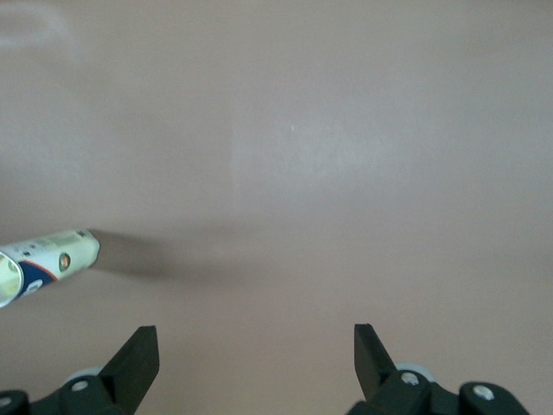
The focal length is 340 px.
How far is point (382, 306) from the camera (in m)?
0.640
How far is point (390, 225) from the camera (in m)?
0.628
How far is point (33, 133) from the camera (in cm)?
59.8
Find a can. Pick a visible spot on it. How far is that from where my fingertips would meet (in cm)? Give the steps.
Where the fingertips would meet: at (256, 330), depth: about 16.4 cm
Can: at (37, 263), depth: about 44.9 cm
Forward = object depth - fingertip depth = 44.9 - 16.4 = 28.5 cm
Right of the fingertips: about -31.6 cm
Down from the fingertips: about 1.4 cm
Distance = sqrt(forward^2 + right^2 + down^2) = sqrt(28.5^2 + (-31.6)^2 + 1.4^2) = 42.6 cm
